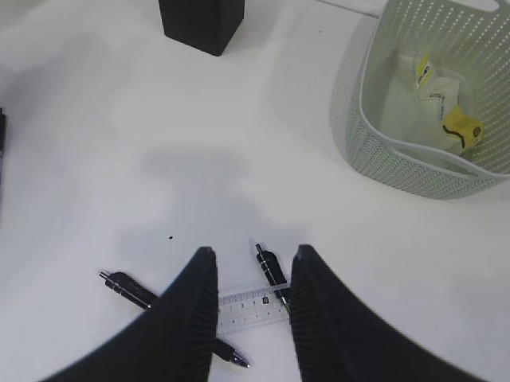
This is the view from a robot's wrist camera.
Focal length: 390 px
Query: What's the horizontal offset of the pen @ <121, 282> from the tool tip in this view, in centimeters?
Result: Left 11 centimeters
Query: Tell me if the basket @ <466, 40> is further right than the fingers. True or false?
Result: True
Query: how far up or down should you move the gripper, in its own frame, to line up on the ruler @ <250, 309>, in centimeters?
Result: Down 17 centimeters
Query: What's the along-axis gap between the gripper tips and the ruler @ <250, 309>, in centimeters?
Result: 15 centimeters
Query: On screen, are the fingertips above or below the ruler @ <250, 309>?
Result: Above
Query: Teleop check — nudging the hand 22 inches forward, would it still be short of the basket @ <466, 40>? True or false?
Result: False
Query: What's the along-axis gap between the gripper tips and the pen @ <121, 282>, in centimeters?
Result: 17 centimeters
